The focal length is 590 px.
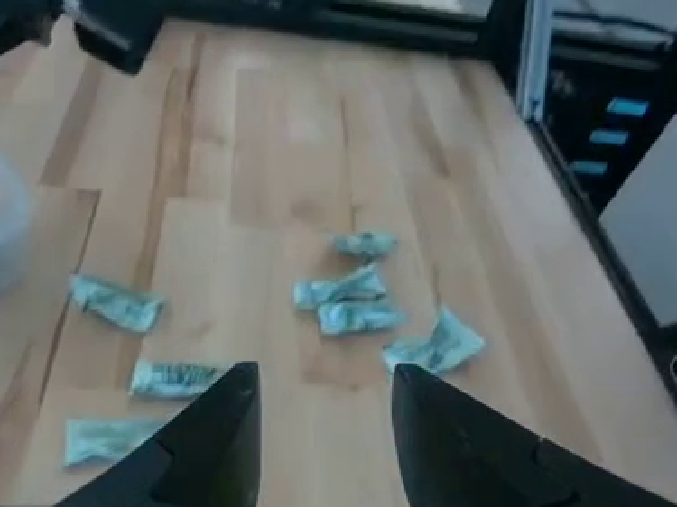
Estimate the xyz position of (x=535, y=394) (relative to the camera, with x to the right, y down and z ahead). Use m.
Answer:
(0.113, 0.082, 0.347)

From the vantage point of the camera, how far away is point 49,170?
0.39m

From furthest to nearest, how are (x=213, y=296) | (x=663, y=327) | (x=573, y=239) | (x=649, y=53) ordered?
(x=649, y=53), (x=573, y=239), (x=663, y=327), (x=213, y=296)

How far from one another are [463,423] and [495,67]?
2.070 feet

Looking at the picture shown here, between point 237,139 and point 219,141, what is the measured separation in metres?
0.01

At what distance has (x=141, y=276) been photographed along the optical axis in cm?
34.0

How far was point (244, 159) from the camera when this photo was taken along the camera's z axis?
44.4 cm

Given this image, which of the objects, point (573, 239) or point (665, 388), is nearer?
point (665, 388)

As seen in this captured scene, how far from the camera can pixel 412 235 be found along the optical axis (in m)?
0.42

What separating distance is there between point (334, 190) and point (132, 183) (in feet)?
0.48

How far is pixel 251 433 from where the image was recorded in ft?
0.28

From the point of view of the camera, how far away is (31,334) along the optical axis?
295 millimetres

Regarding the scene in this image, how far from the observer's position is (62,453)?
255mm

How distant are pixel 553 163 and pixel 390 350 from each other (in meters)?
0.29

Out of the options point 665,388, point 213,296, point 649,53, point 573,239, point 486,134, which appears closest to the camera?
point 213,296

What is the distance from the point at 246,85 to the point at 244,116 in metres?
0.05

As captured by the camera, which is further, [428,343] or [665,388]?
[665,388]

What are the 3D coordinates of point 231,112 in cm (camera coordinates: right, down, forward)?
(-9.0, -11.7, 48.7)

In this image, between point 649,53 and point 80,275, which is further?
point 649,53

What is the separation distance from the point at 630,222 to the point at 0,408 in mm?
2172

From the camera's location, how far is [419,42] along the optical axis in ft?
2.08

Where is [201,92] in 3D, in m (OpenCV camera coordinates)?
(-0.118, -0.137, 0.497)

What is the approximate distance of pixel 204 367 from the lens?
0.975ft
